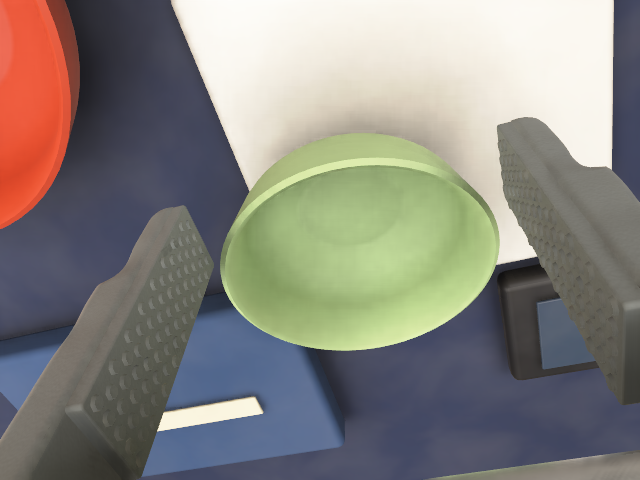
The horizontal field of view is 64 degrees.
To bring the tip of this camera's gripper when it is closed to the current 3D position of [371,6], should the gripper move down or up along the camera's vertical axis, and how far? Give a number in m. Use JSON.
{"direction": "up", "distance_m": 0.058}

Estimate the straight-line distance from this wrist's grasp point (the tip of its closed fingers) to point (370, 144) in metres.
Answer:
0.017

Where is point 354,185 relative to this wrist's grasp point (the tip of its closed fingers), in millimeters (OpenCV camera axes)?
(5, -5, 25)

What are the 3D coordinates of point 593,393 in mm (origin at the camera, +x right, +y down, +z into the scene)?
(136, 76, 256)

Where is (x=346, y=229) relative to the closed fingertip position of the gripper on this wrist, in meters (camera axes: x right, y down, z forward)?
(0.003, 0.009, 0.039)

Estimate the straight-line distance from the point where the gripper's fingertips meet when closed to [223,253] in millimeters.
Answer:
38

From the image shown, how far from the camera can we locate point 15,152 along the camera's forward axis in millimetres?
176

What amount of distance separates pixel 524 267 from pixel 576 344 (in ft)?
0.137

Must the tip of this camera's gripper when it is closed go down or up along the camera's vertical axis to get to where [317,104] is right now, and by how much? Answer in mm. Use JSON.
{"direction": "up", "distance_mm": 33}

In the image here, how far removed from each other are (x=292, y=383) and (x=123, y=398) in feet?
0.464

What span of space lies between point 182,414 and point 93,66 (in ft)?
0.518

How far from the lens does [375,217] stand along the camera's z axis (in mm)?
181

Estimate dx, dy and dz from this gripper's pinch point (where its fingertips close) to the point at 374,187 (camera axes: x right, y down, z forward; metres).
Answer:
(0.012, -0.005, 0.026)

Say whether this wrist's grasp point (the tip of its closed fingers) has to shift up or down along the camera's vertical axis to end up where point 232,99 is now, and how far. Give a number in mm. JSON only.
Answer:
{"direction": "up", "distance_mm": 35}

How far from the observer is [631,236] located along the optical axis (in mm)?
81

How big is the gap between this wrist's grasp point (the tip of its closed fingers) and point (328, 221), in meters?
0.036

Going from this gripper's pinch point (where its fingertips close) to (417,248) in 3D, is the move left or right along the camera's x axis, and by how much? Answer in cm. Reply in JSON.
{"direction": "right", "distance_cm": 2.9}

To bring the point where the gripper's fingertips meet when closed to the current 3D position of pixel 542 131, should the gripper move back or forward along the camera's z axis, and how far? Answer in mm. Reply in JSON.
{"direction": "back", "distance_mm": 27}

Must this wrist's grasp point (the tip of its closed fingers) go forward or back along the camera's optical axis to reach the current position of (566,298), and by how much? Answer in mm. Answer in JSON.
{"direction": "back", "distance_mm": 46}

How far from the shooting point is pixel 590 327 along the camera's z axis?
0.087 metres
